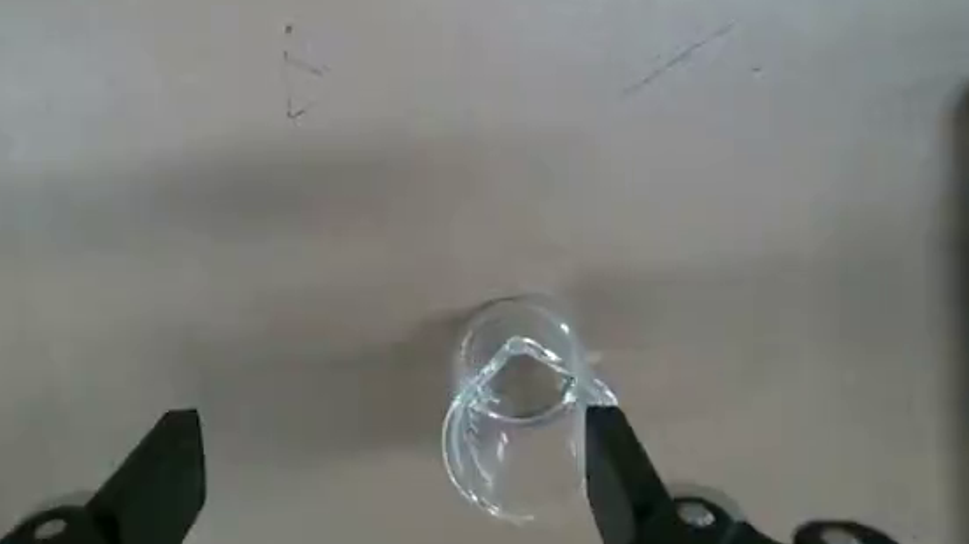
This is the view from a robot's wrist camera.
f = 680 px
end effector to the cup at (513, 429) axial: 84 millimetres
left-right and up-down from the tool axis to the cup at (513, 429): Right by 36 millimetres, down by 46 millimetres
